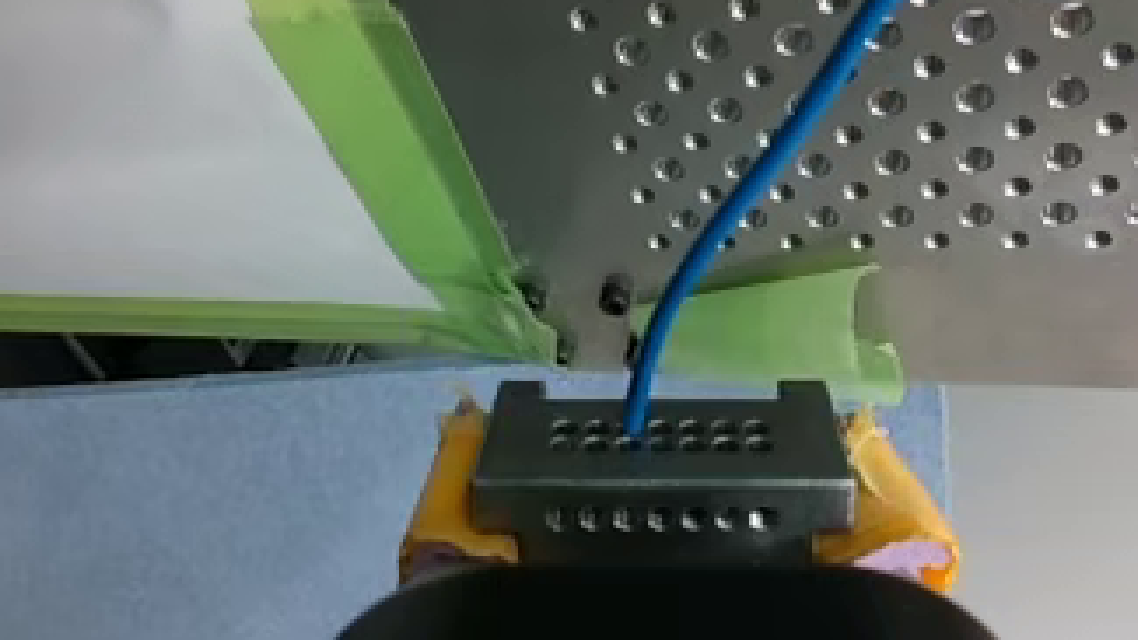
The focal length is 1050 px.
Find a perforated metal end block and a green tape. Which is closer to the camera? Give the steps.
Perforated metal end block: at (712, 491), depth: about 11.1 cm
Green tape: at (765, 333), depth: about 32.8 cm
Comparison: 11.1 < 32.8
Closer: perforated metal end block
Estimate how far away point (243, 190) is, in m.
0.344
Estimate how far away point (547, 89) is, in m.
0.278
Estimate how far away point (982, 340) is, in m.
0.323
